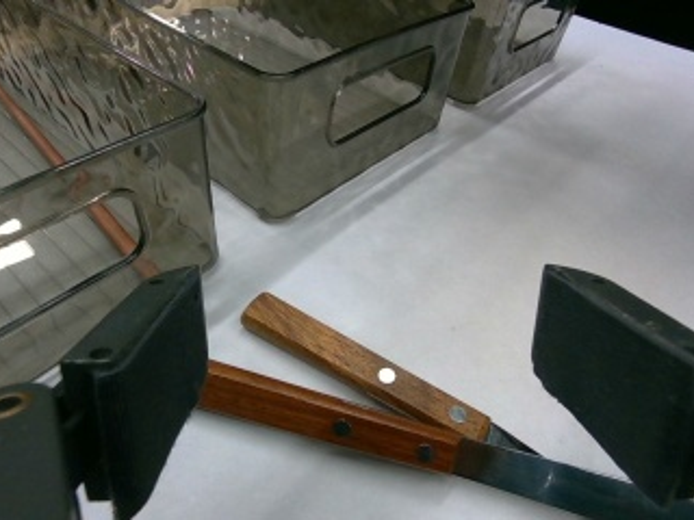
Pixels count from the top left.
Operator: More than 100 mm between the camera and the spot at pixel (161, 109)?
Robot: yes
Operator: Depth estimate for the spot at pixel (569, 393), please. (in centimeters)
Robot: 9.2 cm
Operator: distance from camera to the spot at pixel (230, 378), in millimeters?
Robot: 156 mm
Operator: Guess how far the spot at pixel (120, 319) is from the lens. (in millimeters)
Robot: 73 mm
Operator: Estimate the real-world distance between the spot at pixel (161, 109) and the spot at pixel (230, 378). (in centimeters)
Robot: 10.6 cm
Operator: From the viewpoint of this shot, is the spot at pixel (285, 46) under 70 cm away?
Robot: yes
